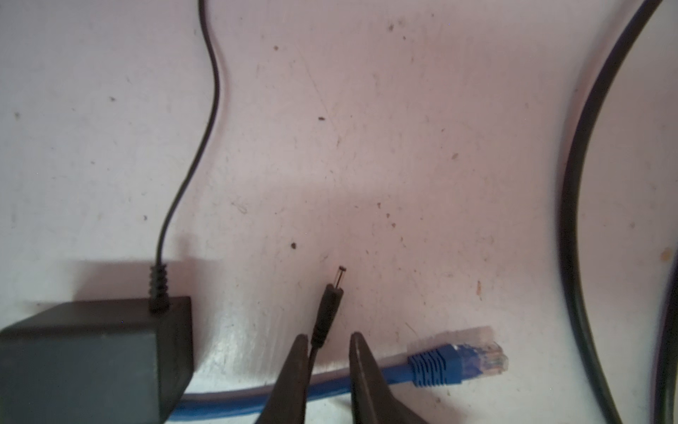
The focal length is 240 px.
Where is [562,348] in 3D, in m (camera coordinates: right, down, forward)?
(0.124, 0.067, 0.123)

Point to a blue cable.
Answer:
(436, 365)

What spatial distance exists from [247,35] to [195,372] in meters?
0.139

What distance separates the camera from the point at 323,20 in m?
0.106

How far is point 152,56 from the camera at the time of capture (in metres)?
0.098

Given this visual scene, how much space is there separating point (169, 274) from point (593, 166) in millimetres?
210

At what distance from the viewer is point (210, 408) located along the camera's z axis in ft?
0.335

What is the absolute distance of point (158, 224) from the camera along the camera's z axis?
0.330 feet

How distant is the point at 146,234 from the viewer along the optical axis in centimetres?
10.0

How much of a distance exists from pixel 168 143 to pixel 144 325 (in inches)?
2.60

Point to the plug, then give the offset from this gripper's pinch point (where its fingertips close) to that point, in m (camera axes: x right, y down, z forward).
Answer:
(330, 300), offset (0.003, -0.013, 0.012)

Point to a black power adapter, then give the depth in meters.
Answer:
(91, 352), 0.077 meters

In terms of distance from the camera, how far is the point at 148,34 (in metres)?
0.098

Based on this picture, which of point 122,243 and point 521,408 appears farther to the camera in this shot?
point 521,408

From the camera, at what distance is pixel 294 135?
10.6cm

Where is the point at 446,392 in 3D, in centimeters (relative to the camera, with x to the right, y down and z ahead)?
(6.0, 8.5, 11.8)

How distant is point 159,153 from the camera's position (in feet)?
0.327

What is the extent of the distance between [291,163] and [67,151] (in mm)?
90

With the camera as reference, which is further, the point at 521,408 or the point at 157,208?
the point at 521,408
